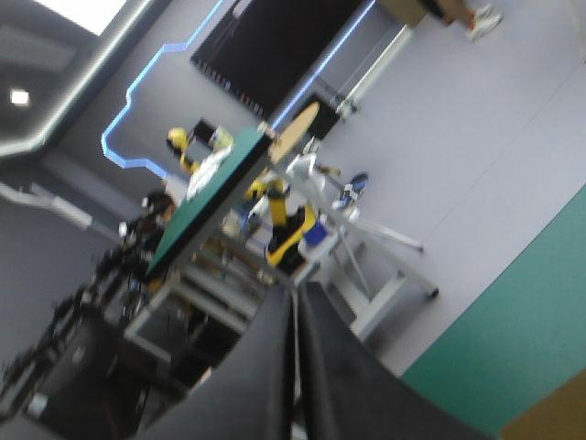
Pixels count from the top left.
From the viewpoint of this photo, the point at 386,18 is 457 cm away.
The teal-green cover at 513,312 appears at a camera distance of 63 cm.
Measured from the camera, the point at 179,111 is 459 cm away.
